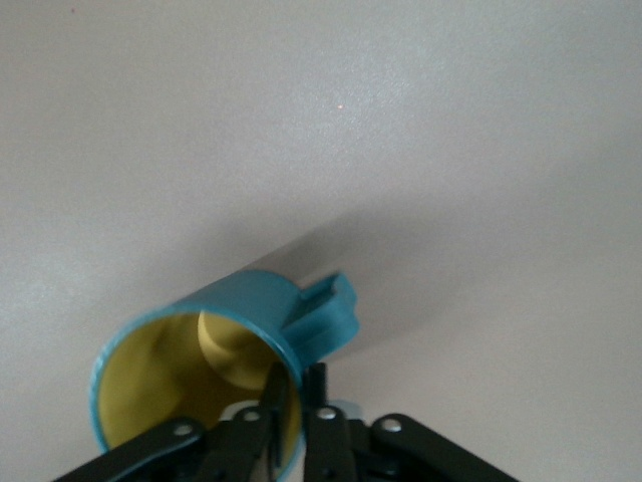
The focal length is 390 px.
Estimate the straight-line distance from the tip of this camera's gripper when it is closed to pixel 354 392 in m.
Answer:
0.09

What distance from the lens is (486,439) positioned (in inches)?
9.87

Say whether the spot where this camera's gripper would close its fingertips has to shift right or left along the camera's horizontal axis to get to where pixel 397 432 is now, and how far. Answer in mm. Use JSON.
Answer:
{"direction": "right", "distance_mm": 31}

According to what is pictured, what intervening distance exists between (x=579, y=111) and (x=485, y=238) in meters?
0.09

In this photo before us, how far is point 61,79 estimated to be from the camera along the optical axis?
0.21 metres

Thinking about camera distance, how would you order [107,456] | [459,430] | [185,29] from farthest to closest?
1. [459,430]
2. [185,29]
3. [107,456]

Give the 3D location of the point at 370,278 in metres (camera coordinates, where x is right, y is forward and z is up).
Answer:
(0.028, 0.233, -0.022)

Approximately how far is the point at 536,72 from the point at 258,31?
6.08 inches

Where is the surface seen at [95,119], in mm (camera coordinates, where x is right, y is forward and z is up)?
(-129, 218, 69)

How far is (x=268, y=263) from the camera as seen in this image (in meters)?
0.23

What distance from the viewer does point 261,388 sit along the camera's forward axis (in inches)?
8.77

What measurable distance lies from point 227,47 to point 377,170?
10.7cm

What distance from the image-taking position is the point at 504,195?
22.4 centimetres

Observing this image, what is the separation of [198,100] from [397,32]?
116 mm

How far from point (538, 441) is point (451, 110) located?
217 mm

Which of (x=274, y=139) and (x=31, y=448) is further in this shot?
(x=31, y=448)

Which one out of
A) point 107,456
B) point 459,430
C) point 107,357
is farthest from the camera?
point 459,430

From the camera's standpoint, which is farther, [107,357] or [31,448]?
[31,448]

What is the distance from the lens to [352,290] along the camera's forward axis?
230mm

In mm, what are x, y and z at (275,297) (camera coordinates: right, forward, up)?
(-23, 187, -27)

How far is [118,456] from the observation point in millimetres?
98

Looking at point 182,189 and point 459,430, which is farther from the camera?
point 459,430

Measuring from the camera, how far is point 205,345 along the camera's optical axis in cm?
22.4

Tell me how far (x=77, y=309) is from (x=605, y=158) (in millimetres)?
326

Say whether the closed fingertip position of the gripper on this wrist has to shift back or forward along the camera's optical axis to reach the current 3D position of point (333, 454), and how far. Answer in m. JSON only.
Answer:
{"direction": "back", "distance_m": 0.072}

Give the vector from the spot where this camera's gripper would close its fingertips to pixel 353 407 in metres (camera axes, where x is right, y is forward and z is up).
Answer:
(0.029, 0.067, -0.038)

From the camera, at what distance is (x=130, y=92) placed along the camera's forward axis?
21.5 centimetres
